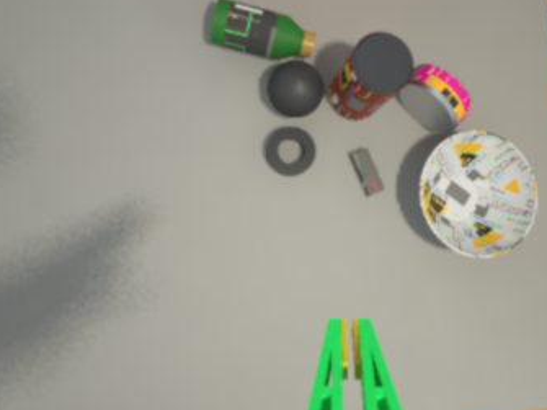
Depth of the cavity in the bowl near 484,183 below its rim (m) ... 0.060
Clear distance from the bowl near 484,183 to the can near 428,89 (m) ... 0.011
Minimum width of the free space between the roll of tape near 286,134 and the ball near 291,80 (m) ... 0.010
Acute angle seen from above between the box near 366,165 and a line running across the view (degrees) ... 67
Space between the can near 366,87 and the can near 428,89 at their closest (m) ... 0.016
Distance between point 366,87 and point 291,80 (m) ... 0.089
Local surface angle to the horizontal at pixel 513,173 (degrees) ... 60
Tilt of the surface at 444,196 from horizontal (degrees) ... 0
